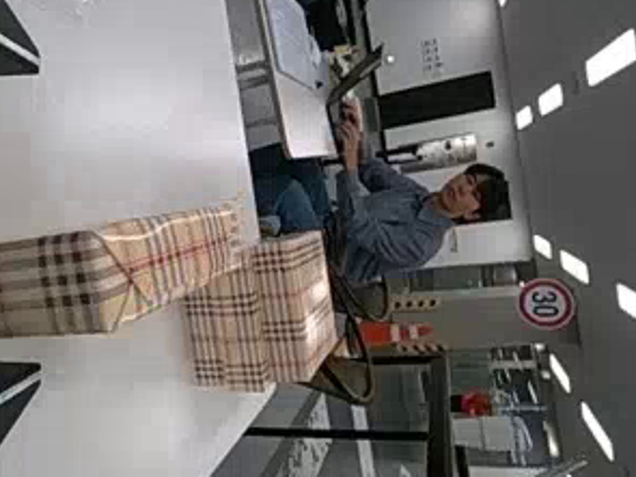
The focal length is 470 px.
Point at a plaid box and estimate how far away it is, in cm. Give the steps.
Position in the image: (72, 283)
Endpoints: (47, 235), (64, 333)
Apparent size = sqrt((64 - 47)^2 + (333 - 235)^2) = 99 px
Actual size ≈ 2.9 cm
Depth = focal length * actual size / apparent size = 470 * 2.9 / 99 = 13.8 cm
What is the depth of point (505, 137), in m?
9.182
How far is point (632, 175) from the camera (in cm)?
422.0
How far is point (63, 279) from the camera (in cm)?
13.3
